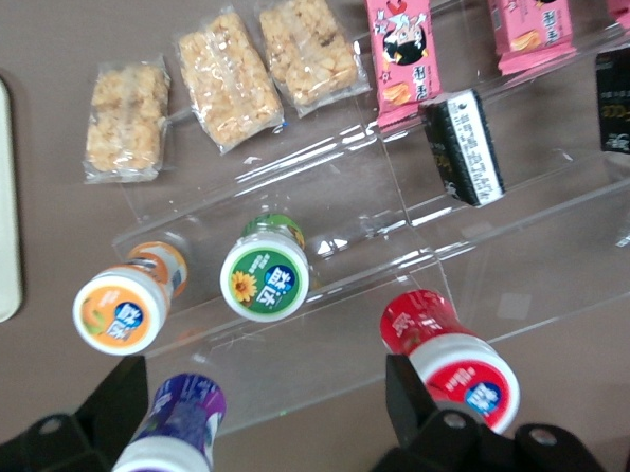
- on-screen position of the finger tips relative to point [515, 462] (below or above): above
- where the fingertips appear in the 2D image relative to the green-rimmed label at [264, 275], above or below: below
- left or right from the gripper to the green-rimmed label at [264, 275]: left
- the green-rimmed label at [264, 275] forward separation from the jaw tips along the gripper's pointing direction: 3.8 in
